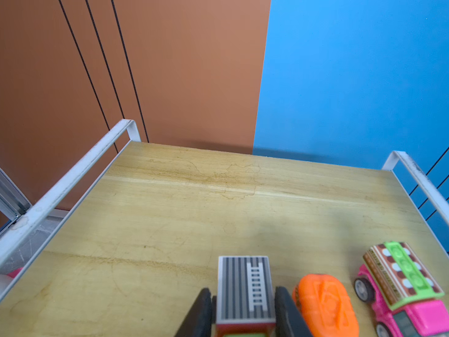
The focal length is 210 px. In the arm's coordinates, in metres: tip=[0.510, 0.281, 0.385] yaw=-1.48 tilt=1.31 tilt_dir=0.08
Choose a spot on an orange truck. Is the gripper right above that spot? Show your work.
Orange truck: pixel (326, 314)
Where the gripper would land: (245, 298)
Error right in the picture ≈ 0.037 m
Error up in the picture ≈ -0.005 m
Picture right, in the arm's axes = (cos(yaw), sin(yaw)) = (cos(-1.48), sin(-1.48)) = (0.091, -0.996)
Picture up, in the arm's axes = (-sin(yaw), cos(yaw)) = (0.996, 0.091)
Move = error right × picture right + error up × picture up = 0.037 × (0.091, -0.996) + (-0.005) × (0.996, 0.091) = (-0.002, -0.037) m
New position = tip + move = (0.510, 0.281) + (-0.002, -0.037) = (0.508, 0.244) m
Length of the move = √((-0.002)² + (-0.037)²) = 0.037 m
Lined up (within 0.02 m)? 0.037 ≥ 0.02, so no
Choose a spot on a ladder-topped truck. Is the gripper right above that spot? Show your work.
Ladder-topped truck: pixel (244, 274)
Where the gripper would land: (245, 298)
Error right in the picture ≈ 0.000 m
Error up in the picture ≈ 0.009 m
Picture right, in the arm's axes = (cos(yaw), sin(yaw)) = (cos(-1.48), sin(-1.48)) = (0.091, -0.996)
Picture up, in the arm's axes = (-sin(yaw), cos(yaw)) = (0.996, 0.091)
Move = error right × picture right + error up × picture up = 0.000 × (0.091, -0.996) + 0.009 × (0.996, 0.091) = (0.009, 0.001) m
New position = tip + move = (0.510, 0.281) + (0.009, 0.001) = (0.519, 0.282) m
Length of the move = √(0.009² + 0.001²) = 0.009 m
Lined up (within 0.02 m)? 0.009 < 0.02, so yes
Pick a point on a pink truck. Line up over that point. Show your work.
Pink truck: pixel (405, 301)
Where the gripper would land: (245, 298)
Error right in the picture ≈ 0.082 m
Error up in the picture ≈ 0.004 m
Picture right, in the arm's axes = (cos(yaw), sin(yaw)) = (cos(-1.48), sin(-1.48)) = (0.091, -0.996)
Picture up, in the arm's axes = (-sin(yaw), cos(yaw)) = (0.996, 0.091)
Move = error right × picture right + error up × picture up = 0.082 × (0.091, -0.996) + 0.004 × (0.996, 0.091) = (0.011, -0.081) m
New position = tip + move = (0.510, 0.281) + (0.011, -0.081) = (0.521, 0.200) m
Length of the move = √(0.011² + (-0.081)²) = 0.082 m
Lined up already (within 0.02 m)? 0.082 ≥ 0.02, so no
